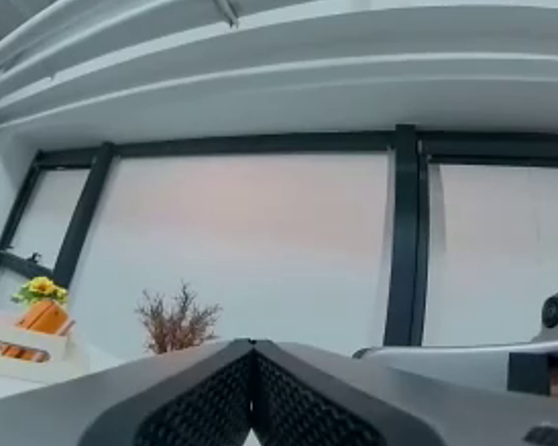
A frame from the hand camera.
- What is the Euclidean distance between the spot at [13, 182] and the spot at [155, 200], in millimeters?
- 1443 millimeters.
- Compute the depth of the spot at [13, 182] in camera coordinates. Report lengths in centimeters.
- 187.6 centimeters.
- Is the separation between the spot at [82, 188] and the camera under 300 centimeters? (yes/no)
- Yes.
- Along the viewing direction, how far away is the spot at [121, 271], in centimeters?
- 148.0 centimeters.
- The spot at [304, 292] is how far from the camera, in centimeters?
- 115.8 centimeters.
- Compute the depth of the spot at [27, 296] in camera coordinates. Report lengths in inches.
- 35.7 inches.
